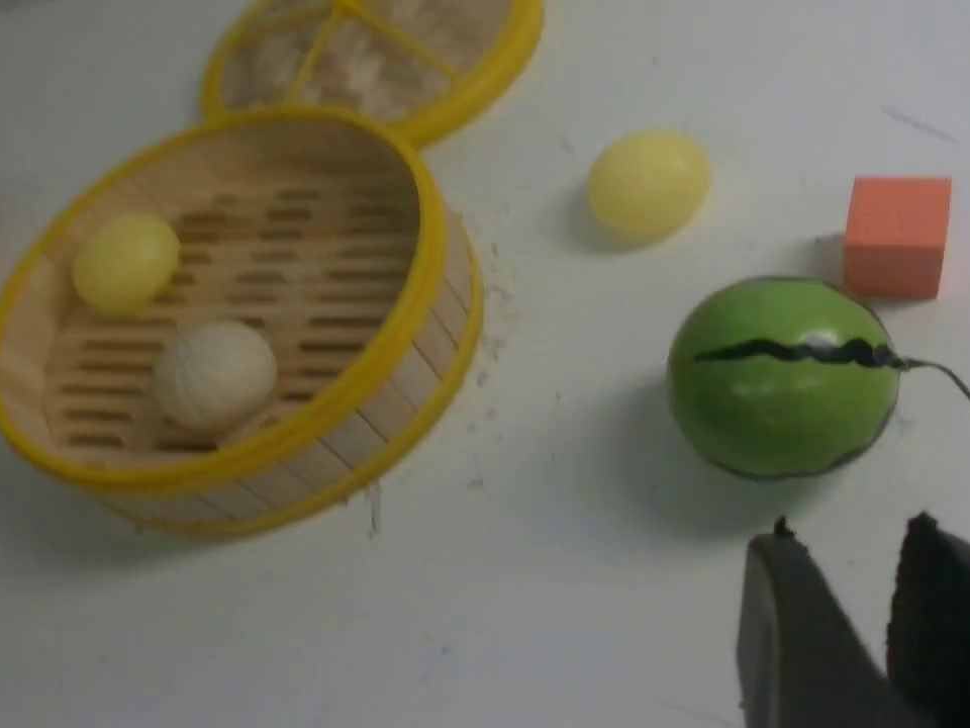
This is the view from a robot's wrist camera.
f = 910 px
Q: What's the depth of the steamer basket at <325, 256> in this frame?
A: 43.9 cm
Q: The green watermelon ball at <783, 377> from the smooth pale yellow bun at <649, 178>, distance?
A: 14.3 cm
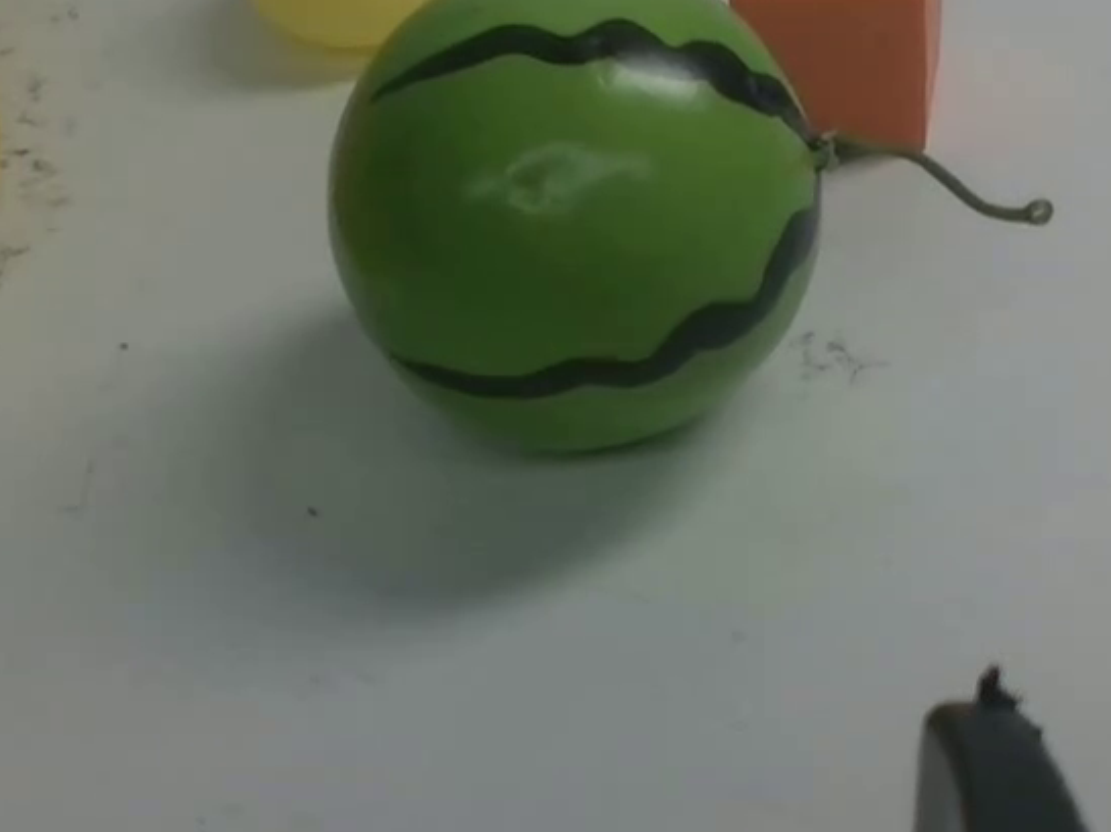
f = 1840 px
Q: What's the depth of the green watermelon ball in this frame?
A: 25.5 cm
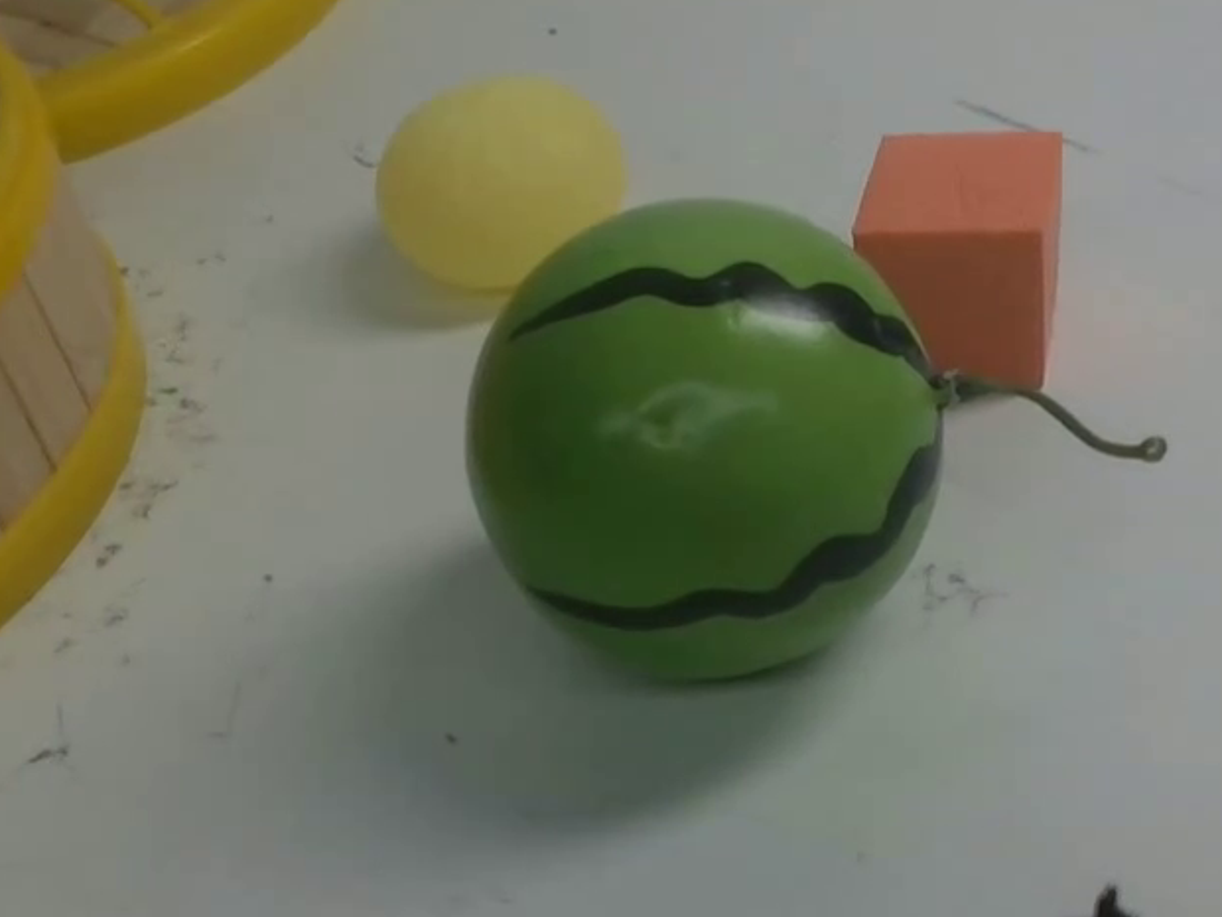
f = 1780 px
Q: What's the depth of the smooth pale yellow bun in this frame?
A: 37.9 cm
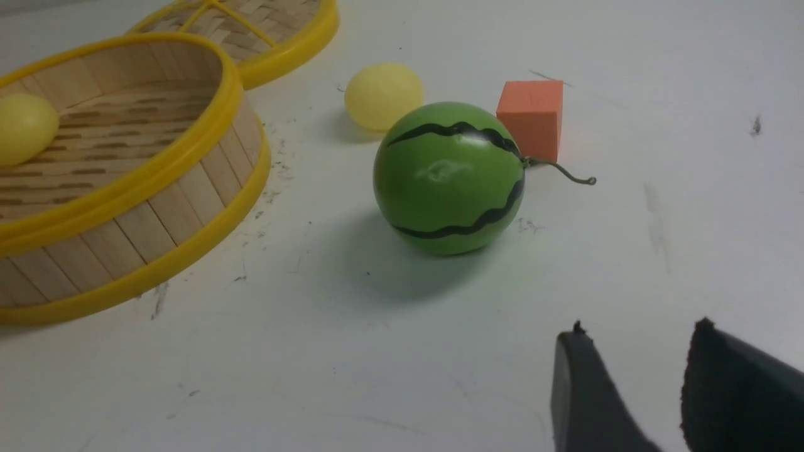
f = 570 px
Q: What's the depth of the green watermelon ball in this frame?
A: 25.5 cm
